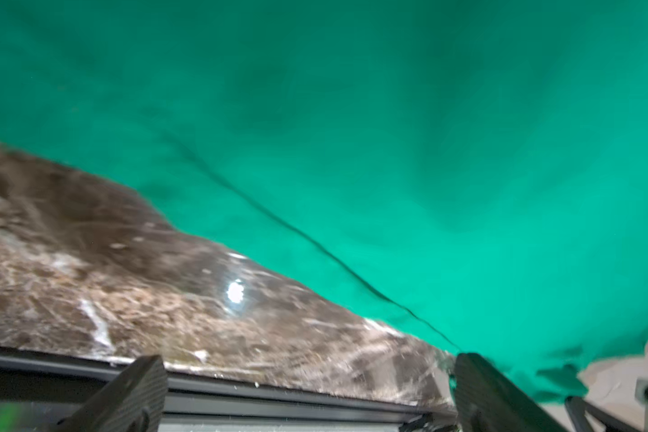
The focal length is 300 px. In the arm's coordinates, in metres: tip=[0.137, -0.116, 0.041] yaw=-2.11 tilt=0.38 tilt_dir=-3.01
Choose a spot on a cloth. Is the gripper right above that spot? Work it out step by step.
Cloth: at (442, 114)
Going straight down, the gripper lands at: (288, 279)
Gap right in the picture: about 0.046 m
Gap up in the picture: about 0.059 m
Picture right, in the arm's axes = (cos(yaw), sin(yaw)) = (cos(-2.11), sin(-2.11)) = (-0.513, -0.858)
Picture up, in the arm's axes = (-sin(yaw), cos(yaw)) = (0.858, -0.513)
Move = gap right * picture right + gap up * picture up = 0.046 * (-0.513, -0.858) + 0.059 * (0.858, -0.513) = (0.027, -0.070) m
Goal = tip + move = (0.137, -0.116) + (0.027, -0.070) = (0.164, -0.186) m
Distance to move = sqrt(0.027^2 + (-0.070)^2) = 0.075 m
Lined up (within 0.02 m)? 0.075 >= 0.02, so no
